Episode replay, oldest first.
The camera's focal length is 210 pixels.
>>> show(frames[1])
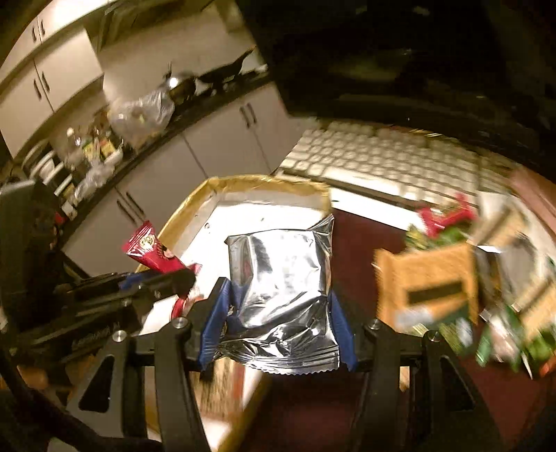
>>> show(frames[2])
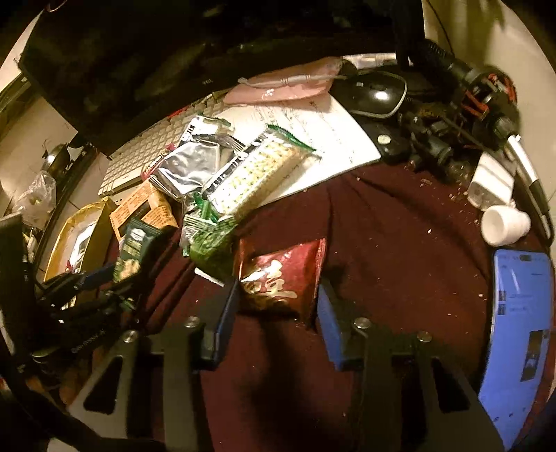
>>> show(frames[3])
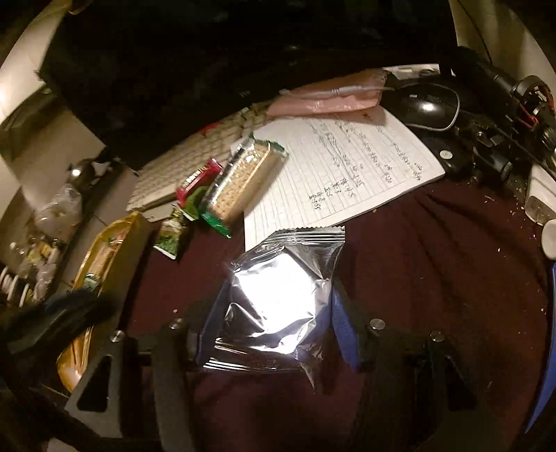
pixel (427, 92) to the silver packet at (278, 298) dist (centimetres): 23.1
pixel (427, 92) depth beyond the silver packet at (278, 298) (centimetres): 3.3
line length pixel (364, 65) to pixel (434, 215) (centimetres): 24.3
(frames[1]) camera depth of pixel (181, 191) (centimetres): 92.8
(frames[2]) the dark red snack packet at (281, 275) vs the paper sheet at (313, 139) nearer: dark red snack packet
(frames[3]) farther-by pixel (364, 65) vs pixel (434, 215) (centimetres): 9.6
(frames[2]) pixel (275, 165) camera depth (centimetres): 17.2
